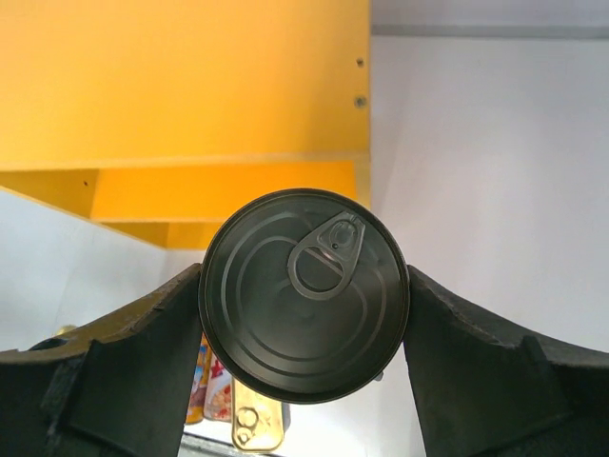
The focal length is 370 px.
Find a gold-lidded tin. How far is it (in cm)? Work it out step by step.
Position in the image: (257, 413)
Opposite edges: (232, 414), (282, 414)
Span in pixels = 282 − 232 = 50 px
Physical span ≈ 5.3 cm
Depth = focal length × physical span / span in pixels = 370 × 5.3 / 50 = 39.2 cm
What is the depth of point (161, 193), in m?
0.44
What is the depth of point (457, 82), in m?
0.62
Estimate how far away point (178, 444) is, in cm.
11.1
